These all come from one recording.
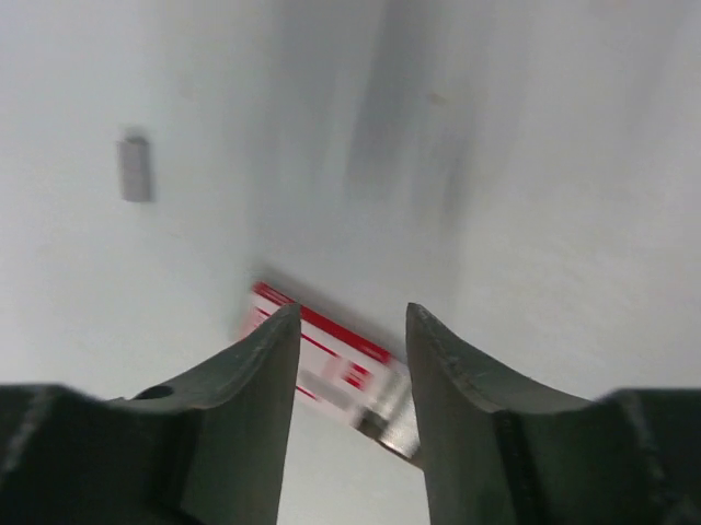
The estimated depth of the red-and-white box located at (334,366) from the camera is 184 millimetres.
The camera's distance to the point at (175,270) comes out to 203 millimetres.
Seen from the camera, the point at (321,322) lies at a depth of 186 millimetres.
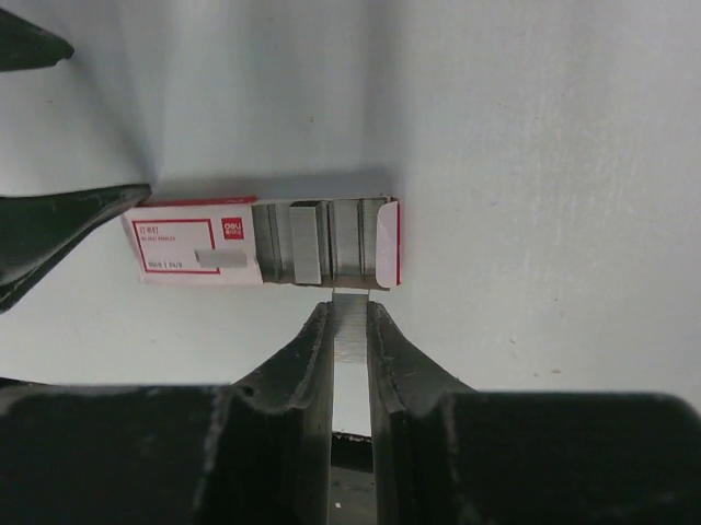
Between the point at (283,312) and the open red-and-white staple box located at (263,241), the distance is 40 millimetres.
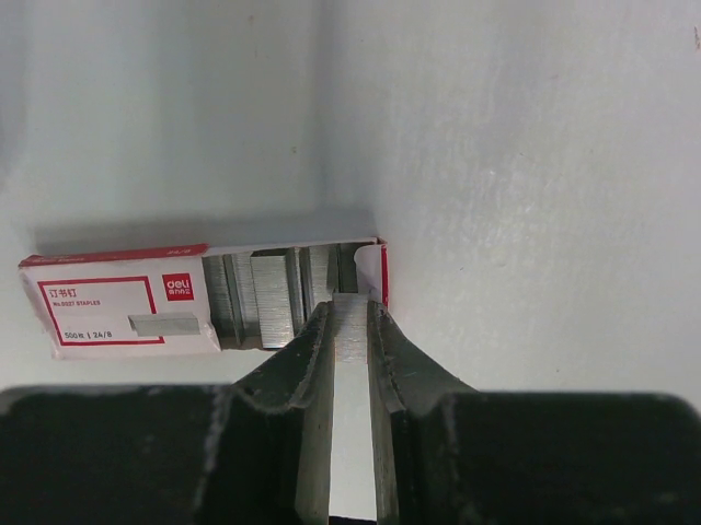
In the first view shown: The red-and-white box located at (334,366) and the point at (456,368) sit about 102 millimetres from each other.
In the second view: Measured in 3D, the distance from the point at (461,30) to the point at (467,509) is 161 millimetres.
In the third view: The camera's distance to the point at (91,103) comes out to 134 millimetres.
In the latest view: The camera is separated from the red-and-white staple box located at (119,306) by 146 millimetres.
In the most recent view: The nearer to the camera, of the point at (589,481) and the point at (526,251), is the point at (589,481).
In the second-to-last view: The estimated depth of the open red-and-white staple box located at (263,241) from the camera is 188 millimetres.
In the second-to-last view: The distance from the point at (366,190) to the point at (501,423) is 154 millimetres.
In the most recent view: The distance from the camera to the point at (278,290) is 144 millimetres.
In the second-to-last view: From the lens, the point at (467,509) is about 31 millimetres away.
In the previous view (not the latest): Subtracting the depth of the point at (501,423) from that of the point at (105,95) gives 156 millimetres.
